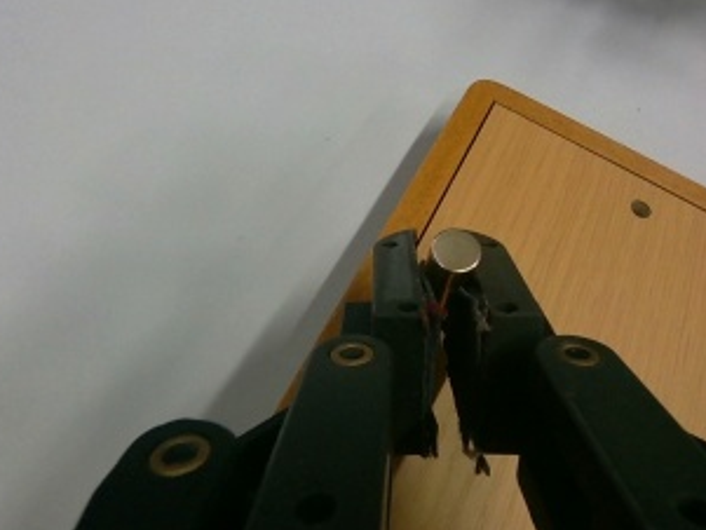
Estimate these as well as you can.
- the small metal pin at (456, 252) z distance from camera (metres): 0.088
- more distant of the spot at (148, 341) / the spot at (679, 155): spot at (679, 155)
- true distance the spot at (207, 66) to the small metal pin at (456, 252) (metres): 0.119
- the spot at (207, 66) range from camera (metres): 0.166
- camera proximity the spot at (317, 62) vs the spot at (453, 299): spot at (453, 299)
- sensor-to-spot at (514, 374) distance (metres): 0.075
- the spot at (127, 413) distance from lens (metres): 0.118
